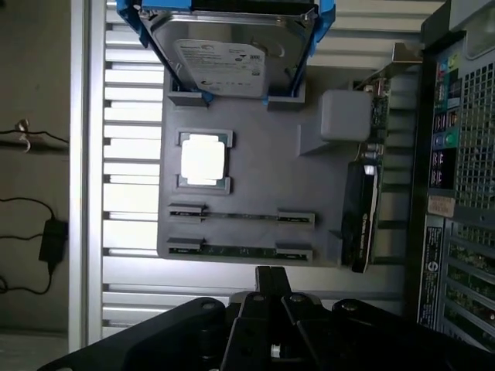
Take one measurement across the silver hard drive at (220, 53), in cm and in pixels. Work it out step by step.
Physical size ≈ 10.2 cm
Edge pixels: (163, 55), (309, 51)
Size in the image = √((309 - 163)² + (55 - 51)²) = 146 px
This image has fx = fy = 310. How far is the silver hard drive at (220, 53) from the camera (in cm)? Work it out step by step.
Depth = focal length × physical size / size in the image = 310 × 10.2 / 146 = 21.7 cm
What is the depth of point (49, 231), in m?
1.163
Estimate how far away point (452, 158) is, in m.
0.265
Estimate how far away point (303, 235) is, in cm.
31.5
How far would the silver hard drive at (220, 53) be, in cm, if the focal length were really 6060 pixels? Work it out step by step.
Depth = focal length × physical size / size in the image = 6060 × 10.2 / 146 = 423.4 cm
